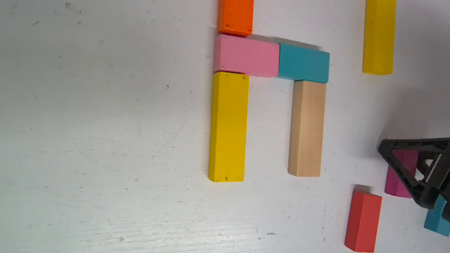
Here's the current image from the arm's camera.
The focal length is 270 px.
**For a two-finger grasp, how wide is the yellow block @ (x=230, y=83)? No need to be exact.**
31 millimeters

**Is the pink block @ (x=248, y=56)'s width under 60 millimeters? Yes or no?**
yes

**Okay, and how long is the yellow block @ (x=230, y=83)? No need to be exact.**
88 millimeters

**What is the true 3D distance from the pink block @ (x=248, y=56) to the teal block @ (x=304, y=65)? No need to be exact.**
60 millimeters

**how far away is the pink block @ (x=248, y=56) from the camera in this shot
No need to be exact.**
233 millimeters

